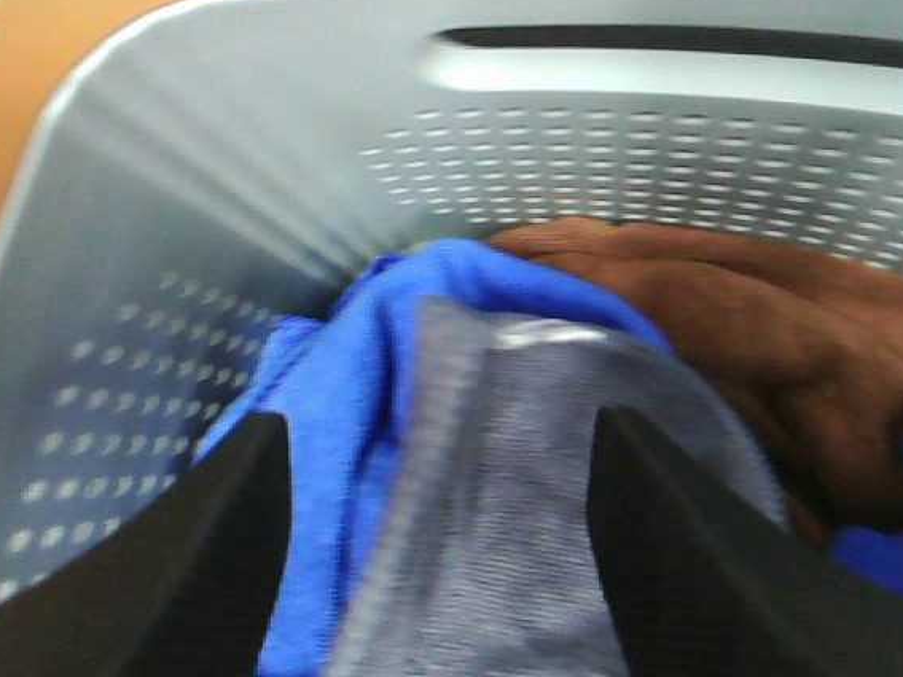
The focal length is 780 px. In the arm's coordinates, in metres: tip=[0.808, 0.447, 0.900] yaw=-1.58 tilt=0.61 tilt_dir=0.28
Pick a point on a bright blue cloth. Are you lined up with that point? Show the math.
Bright blue cloth: pixel (394, 313)
Going straight down, the gripper lands at: (489, 455)
Gap right in the image ≈ -0.024 m
Gap up in the image ≈ 0.036 m
Image right, in the arm's axes = (cos(yaw), sin(yaw)) = (cos(-1.58), sin(-1.58)) = (-0.009, -1.000)
Image up, in the arm's axes = (-sin(yaw), cos(yaw)) = (1.000, -0.009)
Move = gap right * image right + gap up * image up = -0.024 * (-0.009, -1.000) + 0.036 * (1.000, -0.009) = (0.036, 0.024) m
New position = tip + move = (0.808, 0.447) + (0.036, 0.024) = (0.844, 0.471) m
Distance to move = sqrt(0.036^2 + 0.024^2) = 0.043 m
Lined up (within 0.02 m)? 0.043 >= 0.02, so no
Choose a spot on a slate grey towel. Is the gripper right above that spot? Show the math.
Slate grey towel: pixel (521, 502)
Going straight down, the gripper lands at: (489, 455)
Gap right in the image ≈ 0.007 m
Gap up in the image ≈ -0.011 m
Image right, in the arm's axes = (cos(yaw), sin(yaw)) = (cos(-1.58), sin(-1.58)) = (-0.009, -1.000)
Image up, in the arm's axes = (-sin(yaw), cos(yaw)) = (1.000, -0.009)
Move = gap right * image right + gap up * image up = 0.007 * (-0.009, -1.000) + (-0.011) * (1.000, -0.009) = (-0.011, -0.007) m
New position = tip + move = (0.808, 0.447) + (-0.011, -0.007) = (0.797, 0.440) m
Distance to move = sqrt((-0.011)^2 + (-0.007)^2) = 0.013 m
Lined up (within 0.02 m)? 0.013 < 0.02, so yes
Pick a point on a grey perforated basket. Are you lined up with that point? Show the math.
Grey perforated basket: pixel (250, 152)
Going straight down, the gripper lands at: (489, 455)
Gap right in the image ≈ -0.052 m
Gap up in the image ≈ 0.069 m
Image right, in the arm's axes = (cos(yaw), sin(yaw)) = (cos(-1.58), sin(-1.58)) = (-0.009, -1.000)
Image up, in the arm's axes = (-sin(yaw), cos(yaw)) = (1.000, -0.009)
Move = gap right * image right + gap up * image up = -0.052 * (-0.009, -1.000) + 0.069 * (1.000, -0.009) = (0.069, 0.051) m
New position = tip + move = (0.808, 0.447) + (0.069, 0.051) = (0.877, 0.498) m
Distance to move = sqrt(0.069^2 + 0.051^2) = 0.086 m
Lined up (within 0.02 m)? 0.086 >= 0.02, so no
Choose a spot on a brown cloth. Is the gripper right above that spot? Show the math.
Brown cloth: pixel (758, 325)
Going straight down, the gripper lands at: (489, 455)
Gap right in the image ≈ 0.071 m
Gap up in the image ≈ 0.035 m
Image right, in the arm's axes = (cos(yaw), sin(yaw)) = (cos(-1.58), sin(-1.58)) = (-0.009, -1.000)
Image up, in the arm's axes = (-sin(yaw), cos(yaw)) = (1.000, -0.009)
Move = gap right * image right + gap up * image up = 0.071 * (-0.009, -1.000) + 0.035 * (1.000, -0.009) = (0.034, -0.071) m
New position = tip + move = (0.808, 0.447) + (0.034, -0.071) = (0.842, 0.376) m
Distance to move = sqrt(0.034^2 + (-0.071)^2) = 0.079 m
Lined up (within 0.02 m)? 0.079 >= 0.02, so no
